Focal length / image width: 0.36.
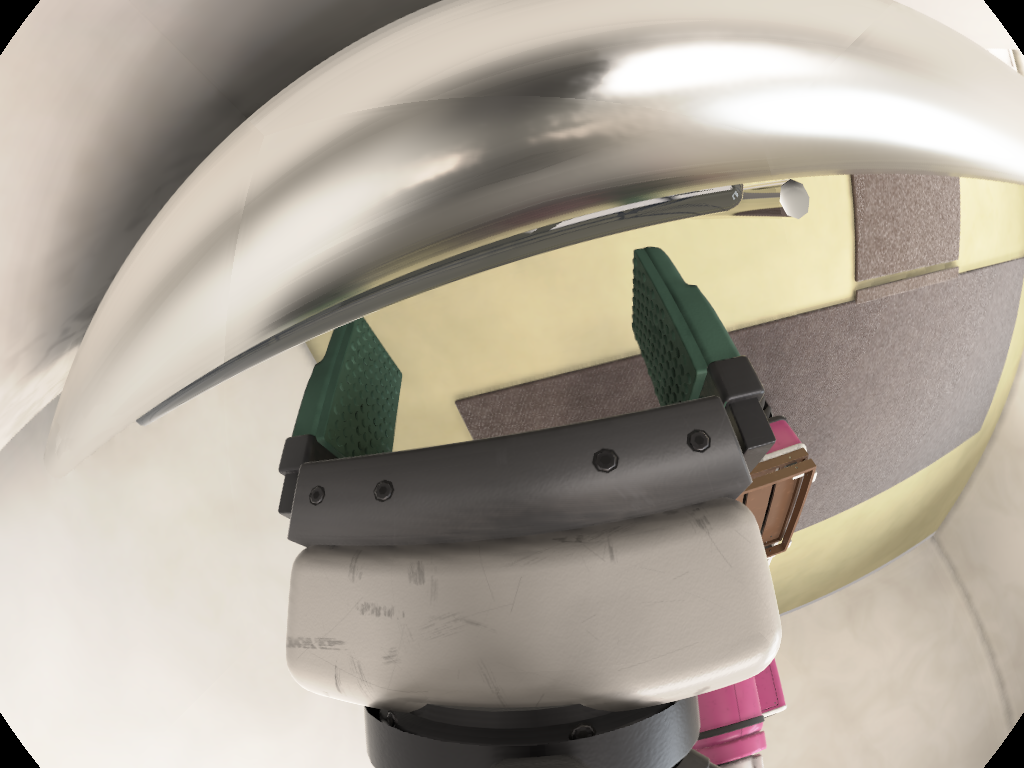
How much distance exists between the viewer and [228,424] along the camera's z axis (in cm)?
55.8

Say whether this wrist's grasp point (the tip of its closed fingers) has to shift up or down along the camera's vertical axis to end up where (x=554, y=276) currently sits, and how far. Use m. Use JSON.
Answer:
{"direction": "up", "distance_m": 0.192}

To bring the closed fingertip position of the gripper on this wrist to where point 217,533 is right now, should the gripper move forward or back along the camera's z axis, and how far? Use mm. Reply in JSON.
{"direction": "forward", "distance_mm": 335}

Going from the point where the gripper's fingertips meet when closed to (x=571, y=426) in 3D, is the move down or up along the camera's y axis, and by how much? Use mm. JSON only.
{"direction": "down", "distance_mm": 32}

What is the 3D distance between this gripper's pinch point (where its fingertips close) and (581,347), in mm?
680

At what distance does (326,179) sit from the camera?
2.0cm

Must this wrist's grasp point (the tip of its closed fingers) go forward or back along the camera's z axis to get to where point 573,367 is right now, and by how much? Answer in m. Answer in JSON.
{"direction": "forward", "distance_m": 0.686}

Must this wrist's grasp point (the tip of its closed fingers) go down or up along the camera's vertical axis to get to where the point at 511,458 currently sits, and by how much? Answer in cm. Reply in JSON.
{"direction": "down", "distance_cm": 3.8}

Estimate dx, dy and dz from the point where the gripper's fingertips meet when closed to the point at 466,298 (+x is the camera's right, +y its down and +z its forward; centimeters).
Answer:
(-9.2, -15.5, 62.0)

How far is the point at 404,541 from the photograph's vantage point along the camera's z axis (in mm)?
61

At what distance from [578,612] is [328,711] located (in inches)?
36.04

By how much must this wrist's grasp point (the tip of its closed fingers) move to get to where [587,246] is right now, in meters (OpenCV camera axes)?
(0.151, -0.245, 0.544)

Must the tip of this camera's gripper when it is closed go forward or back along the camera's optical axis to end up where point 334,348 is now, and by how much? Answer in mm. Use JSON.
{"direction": "back", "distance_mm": 19}

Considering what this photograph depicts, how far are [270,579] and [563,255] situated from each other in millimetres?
871

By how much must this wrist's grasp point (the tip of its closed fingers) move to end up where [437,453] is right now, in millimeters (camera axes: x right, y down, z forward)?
(-11, 38, -58)

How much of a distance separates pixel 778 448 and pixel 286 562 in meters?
1.047

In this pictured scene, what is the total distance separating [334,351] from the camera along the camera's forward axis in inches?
4.28

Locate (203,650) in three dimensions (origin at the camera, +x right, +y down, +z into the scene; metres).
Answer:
(-0.510, 0.441, 0.333)

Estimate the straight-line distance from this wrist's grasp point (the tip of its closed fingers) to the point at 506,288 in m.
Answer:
0.626

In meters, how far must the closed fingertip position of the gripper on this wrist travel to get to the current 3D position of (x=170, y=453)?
0.652
